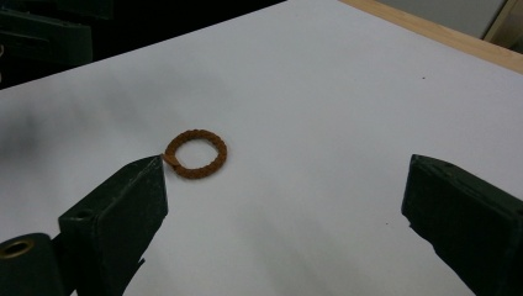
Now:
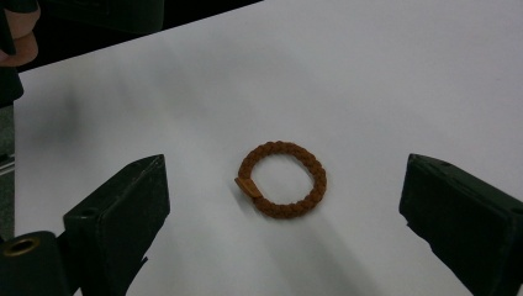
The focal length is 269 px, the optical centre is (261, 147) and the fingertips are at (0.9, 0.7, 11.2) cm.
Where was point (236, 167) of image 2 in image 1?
[163, 148]
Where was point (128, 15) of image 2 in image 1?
[65, 53]
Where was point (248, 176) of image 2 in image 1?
[172, 154]
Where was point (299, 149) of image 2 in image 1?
[209, 134]
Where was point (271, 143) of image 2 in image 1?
[190, 131]
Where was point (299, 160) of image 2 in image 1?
[209, 141]
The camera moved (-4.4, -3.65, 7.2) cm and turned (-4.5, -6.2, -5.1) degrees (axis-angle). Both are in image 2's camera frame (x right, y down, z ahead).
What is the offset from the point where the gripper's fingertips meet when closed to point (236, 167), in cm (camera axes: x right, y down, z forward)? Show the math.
In image 1: (163, 148)
Lens distortion: small
With the camera's turn undone = (163, 148) rotated by (4.5, 6.2, 5.1) degrees = (196, 120)
Parallax in y = 120 - 167 = -47 px
Pixels from centre = 120 - 147 = -27 px
Depth = (focal length · move down - pixels from centre · move ahead) / parallax = (269 · (-3.65) - (-27) · 7.2) / (-47) = (-981.85 - (-194.4)) / (-47) = -787.45 / (-47) = 16.8 cm
Right of the camera = (x - centre x) · depth / focal length = (236 - 261) · 16.8 / 269 = -1.6 cm
Down from the camera = (y - centre y) · depth / focal length = (167 - 147) · 16.8 / 269 = 1.2 cm
From the fingertips = (right, down, depth) - fingertips = (-1.6, 1.2, 16.8) - (0.9, 0.7, 11.2) = (-2.5, 0.5, 5.6) cm
Between the fingers? no
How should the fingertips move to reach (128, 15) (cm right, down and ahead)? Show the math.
In image 1: (65, 53)
Lens distortion: small, but the point shifts too little to triangulate reliably
Depth ≈ 10.1 cm
Right of the camera = (x - centre x) · depth / focal length = (128 - 261) · 10.1 / 269 = -5.0 cm
Down from the camera = (y - centre y) · depth / focal length = (15 - 147) · 10.1 / 269 = -5.0 cm
From the fingertips = (right, down, depth) - fingertips = (-5.0, -5.0, 10.1) - (0.9, 0.7, 11.2) = (-5.9, -5.7, -1.1) cm
Between the fingers? no
